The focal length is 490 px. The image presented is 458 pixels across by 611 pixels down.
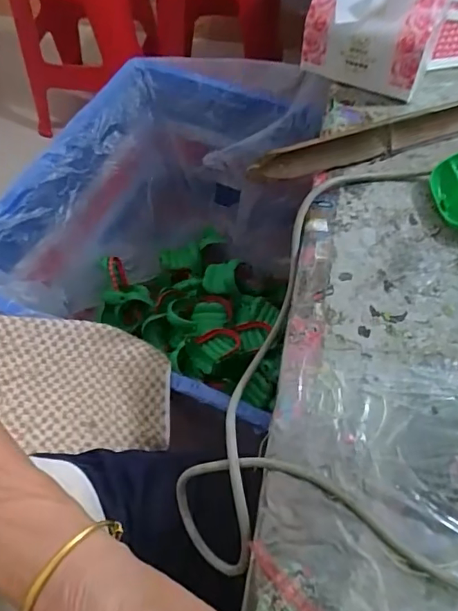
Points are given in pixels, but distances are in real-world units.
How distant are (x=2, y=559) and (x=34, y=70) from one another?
1.281 m

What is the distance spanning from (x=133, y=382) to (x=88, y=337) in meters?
0.094

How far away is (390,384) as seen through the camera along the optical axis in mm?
370

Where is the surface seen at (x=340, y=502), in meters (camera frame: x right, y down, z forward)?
(0.076, 0.134, 0.333)

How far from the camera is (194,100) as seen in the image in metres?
0.900

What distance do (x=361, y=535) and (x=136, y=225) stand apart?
832 mm

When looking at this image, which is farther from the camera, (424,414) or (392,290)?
(392,290)

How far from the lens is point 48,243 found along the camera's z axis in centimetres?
87.2

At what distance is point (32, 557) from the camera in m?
0.251

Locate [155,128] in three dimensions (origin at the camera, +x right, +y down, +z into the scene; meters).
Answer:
(-0.144, -0.346, 0.951)

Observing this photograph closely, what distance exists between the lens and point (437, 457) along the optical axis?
340 mm

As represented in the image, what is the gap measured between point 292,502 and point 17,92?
4.638 ft

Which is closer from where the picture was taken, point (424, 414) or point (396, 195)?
point (424, 414)

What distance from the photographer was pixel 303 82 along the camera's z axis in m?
0.835

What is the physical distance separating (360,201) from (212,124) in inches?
21.64

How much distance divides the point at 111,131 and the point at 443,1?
59.1 cm

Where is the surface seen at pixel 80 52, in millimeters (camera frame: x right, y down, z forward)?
(-420, -717, 1382)

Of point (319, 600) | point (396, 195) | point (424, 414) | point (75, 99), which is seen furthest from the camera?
point (75, 99)

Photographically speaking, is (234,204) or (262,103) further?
(234,204)

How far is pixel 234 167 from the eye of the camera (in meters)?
0.945

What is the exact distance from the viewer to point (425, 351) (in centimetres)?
38.2

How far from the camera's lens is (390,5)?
444mm

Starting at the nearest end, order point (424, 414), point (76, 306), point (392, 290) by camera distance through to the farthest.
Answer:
point (424, 414), point (392, 290), point (76, 306)
